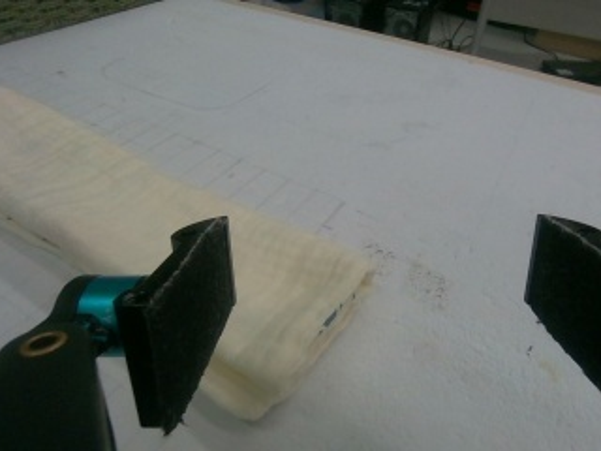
how much further is the surface at (421,42) than the surface at (248,341) from the cam
Reply in plain English.
The surface at (421,42) is farther by 1.572 metres.
Could you estimate how far the surface at (233,326) is from the camera? Reply in plain English.
Looks like 0.161 metres.
From the camera's point of view, is the surface at (29,220) more than 0.5 metres away?
No.
What's the camera's distance to the surface at (254,286)? Reply in plain English.
That's 0.178 metres.
